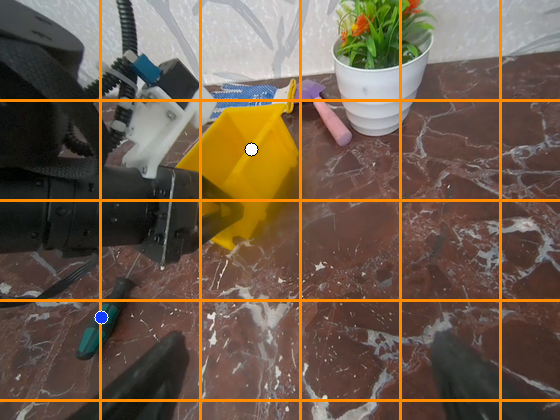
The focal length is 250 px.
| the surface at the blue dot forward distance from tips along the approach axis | 14 cm |
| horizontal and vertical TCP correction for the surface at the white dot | left: 7 cm, up: 0 cm |
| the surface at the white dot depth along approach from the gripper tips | 23 cm |
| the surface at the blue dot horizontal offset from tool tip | left: 25 cm |
